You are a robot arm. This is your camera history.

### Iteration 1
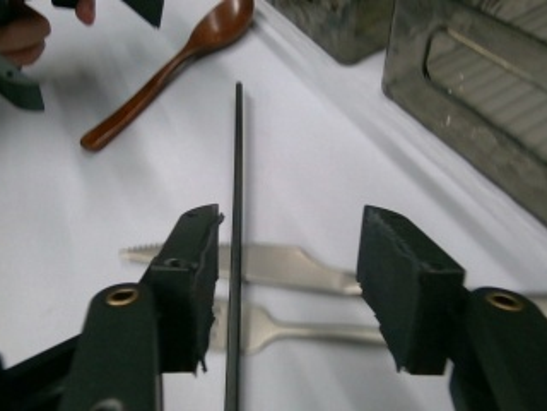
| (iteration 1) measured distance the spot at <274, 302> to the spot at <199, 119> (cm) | 14.2 |

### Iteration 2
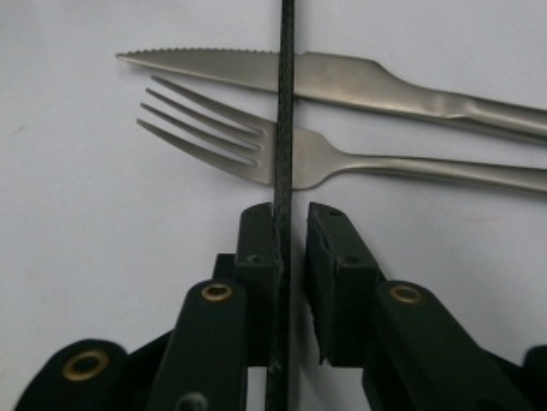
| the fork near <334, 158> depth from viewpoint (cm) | 12.6 |
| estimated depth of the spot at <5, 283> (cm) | 11.8 |
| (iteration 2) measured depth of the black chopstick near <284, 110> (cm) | 13.0 |
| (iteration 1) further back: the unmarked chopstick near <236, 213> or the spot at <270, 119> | spot at <270, 119> |

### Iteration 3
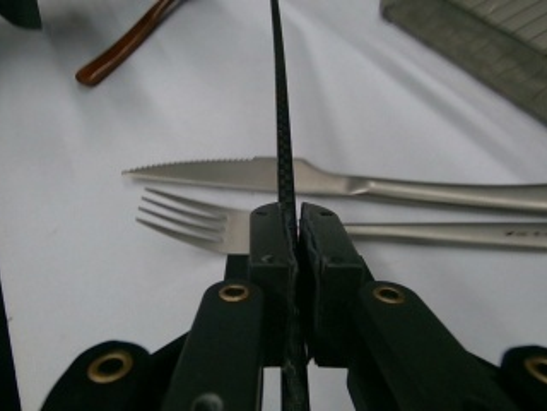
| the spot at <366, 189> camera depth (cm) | 17.5 |
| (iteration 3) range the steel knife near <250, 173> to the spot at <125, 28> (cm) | 18.1 |

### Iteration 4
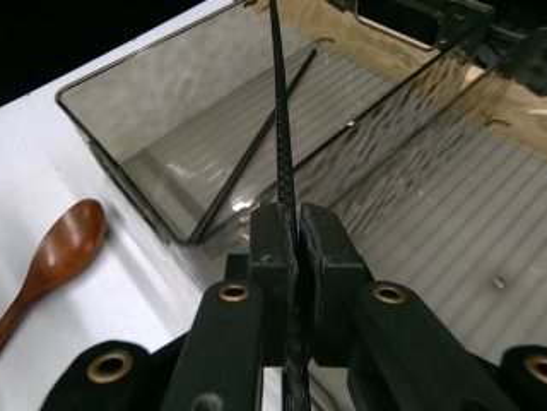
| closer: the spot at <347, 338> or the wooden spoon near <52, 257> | spot at <347, 338> |
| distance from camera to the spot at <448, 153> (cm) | 26.8 |
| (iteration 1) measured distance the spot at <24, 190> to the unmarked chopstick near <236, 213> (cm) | 15.2 |
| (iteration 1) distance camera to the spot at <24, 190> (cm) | 24.1 |

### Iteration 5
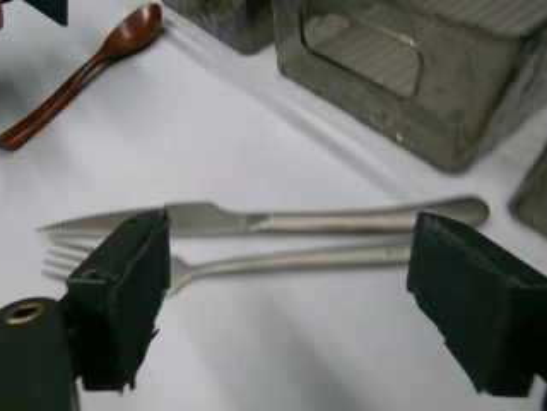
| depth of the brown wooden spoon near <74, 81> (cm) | 28.1 |
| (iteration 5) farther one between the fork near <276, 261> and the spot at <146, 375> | fork near <276, 261> |
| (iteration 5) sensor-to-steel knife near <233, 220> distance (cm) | 19.3 |
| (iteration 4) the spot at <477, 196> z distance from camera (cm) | 26.1 |
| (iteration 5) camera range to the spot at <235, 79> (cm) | 27.4 |
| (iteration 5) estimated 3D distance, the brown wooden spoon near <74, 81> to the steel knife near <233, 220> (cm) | 19.2 |
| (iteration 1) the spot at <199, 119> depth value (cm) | 25.7 |
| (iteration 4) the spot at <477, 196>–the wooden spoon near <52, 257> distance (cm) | 28.9 |
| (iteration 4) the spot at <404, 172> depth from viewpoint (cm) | 22.1 |
